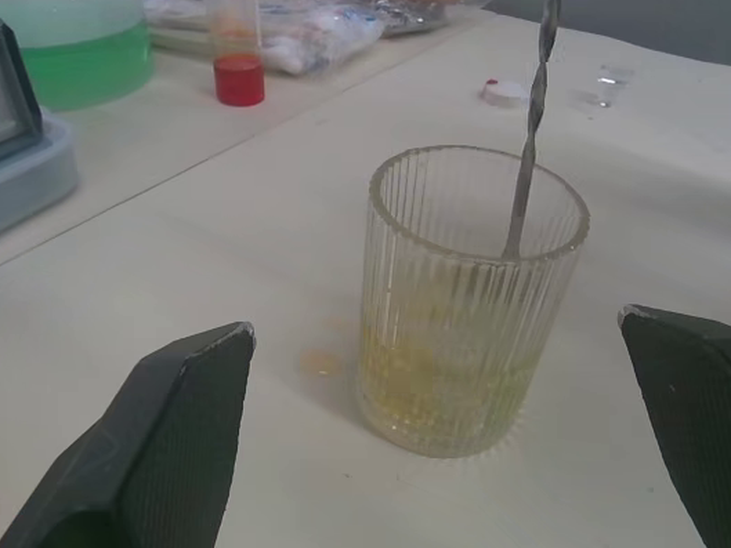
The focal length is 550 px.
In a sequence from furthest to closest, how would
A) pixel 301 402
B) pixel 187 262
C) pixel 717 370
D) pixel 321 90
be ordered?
pixel 321 90 → pixel 187 262 → pixel 301 402 → pixel 717 370

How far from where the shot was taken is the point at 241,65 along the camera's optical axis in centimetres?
40.7

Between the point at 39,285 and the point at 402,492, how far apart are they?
0.641ft

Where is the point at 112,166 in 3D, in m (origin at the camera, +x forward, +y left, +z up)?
(0.347, 0.159, 0.068)

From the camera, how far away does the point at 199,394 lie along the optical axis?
3.00 inches

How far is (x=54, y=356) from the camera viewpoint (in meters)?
0.224

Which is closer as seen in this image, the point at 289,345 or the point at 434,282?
the point at 434,282

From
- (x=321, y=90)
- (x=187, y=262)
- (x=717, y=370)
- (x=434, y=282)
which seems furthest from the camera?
(x=321, y=90)

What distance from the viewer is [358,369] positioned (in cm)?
22.5

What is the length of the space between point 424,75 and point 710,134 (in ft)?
0.808

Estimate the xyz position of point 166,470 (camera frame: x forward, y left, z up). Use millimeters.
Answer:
(65, 24, -23)

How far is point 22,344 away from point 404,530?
173mm

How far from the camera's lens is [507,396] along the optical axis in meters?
0.193

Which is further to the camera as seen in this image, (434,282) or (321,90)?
(321,90)

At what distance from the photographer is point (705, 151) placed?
1.314ft

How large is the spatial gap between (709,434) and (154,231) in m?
0.279

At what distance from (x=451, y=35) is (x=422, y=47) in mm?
60

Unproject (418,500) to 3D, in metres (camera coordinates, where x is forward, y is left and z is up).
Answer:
(0.179, -0.018, -0.076)

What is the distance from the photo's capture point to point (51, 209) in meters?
0.306

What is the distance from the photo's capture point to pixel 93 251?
280 millimetres

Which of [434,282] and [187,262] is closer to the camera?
[434,282]

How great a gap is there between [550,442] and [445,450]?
0.128 feet

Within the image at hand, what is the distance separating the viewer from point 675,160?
0.384 meters
